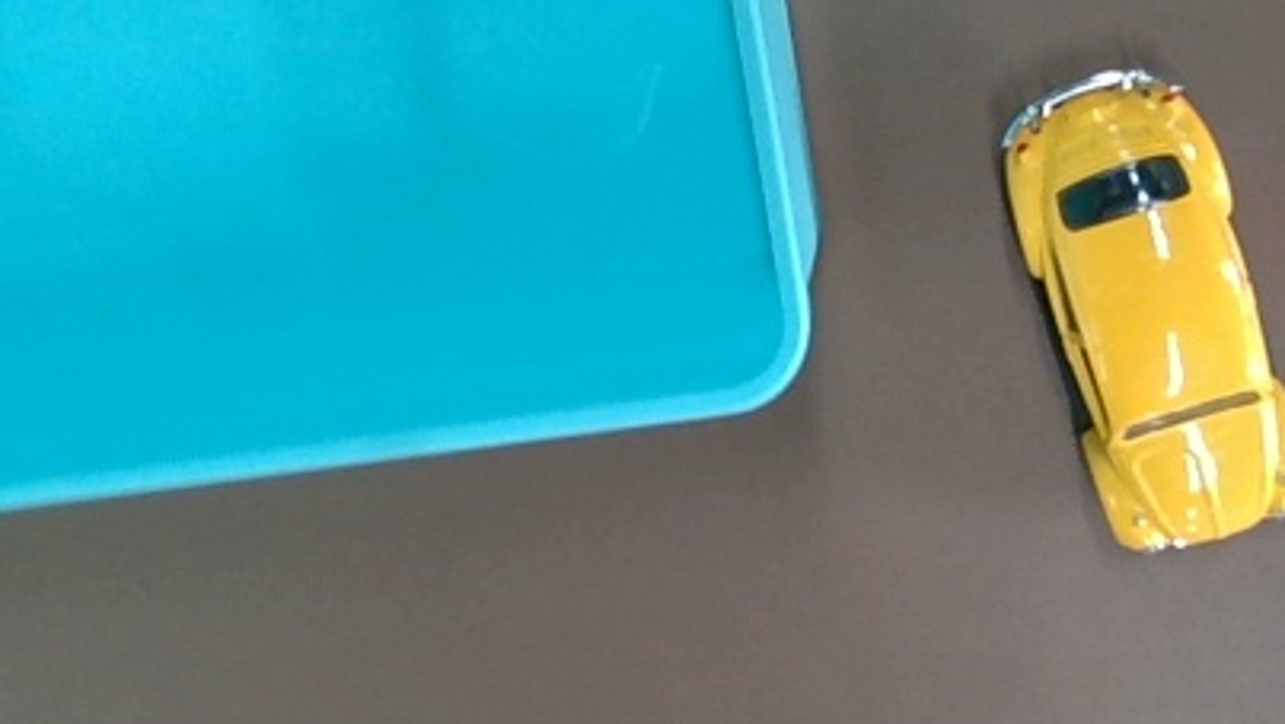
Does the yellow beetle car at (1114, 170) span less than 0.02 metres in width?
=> No
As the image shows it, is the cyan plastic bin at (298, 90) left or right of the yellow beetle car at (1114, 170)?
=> left
